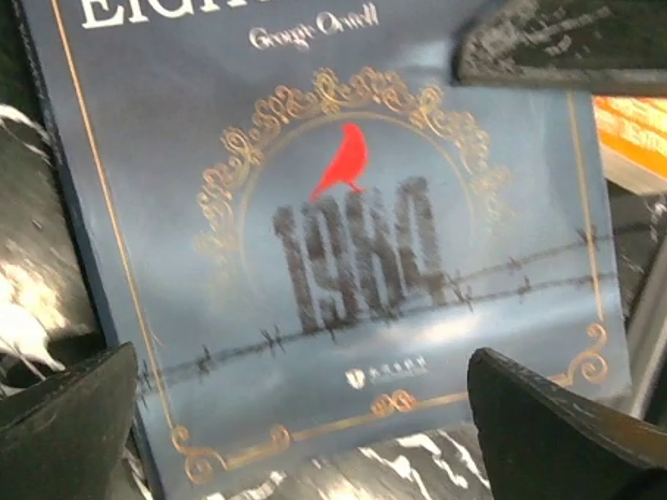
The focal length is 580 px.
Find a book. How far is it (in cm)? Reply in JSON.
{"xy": [313, 219], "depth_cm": 16.3}
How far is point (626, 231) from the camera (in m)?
0.33
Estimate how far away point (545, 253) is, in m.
0.17
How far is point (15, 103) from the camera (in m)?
0.15
